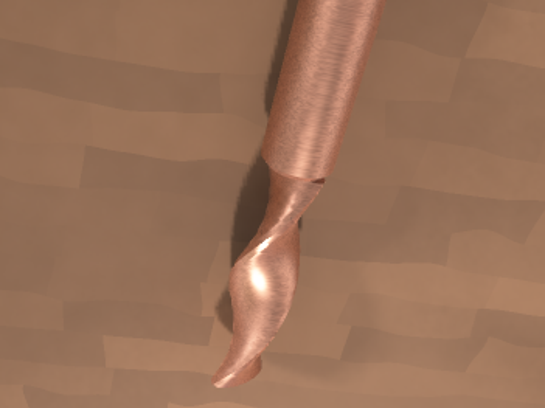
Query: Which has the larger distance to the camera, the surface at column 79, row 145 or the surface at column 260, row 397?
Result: The surface at column 260, row 397
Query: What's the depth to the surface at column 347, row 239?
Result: Roughly 14.3 centimeters
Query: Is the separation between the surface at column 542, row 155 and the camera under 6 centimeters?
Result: No
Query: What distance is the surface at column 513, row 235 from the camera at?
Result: Roughly 14.4 centimeters
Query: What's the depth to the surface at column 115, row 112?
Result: Roughly 12.7 centimeters
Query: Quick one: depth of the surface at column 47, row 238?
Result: Roughly 14.0 centimeters
